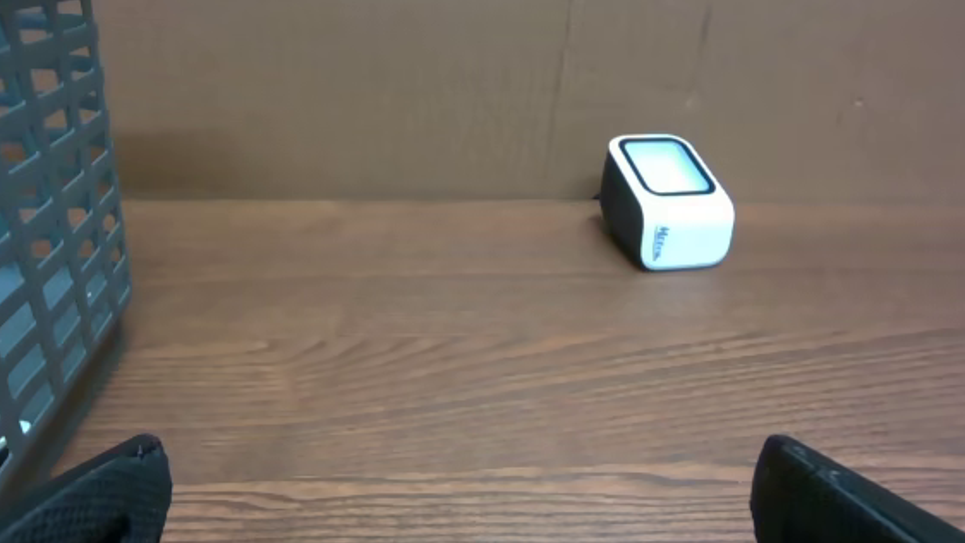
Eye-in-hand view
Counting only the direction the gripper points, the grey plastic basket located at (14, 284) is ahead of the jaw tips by 153 millimetres.
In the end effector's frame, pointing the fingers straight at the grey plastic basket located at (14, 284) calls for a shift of 199 millimetres to the left and 45 millimetres down.
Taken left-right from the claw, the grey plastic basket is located 199 millimetres to the left.
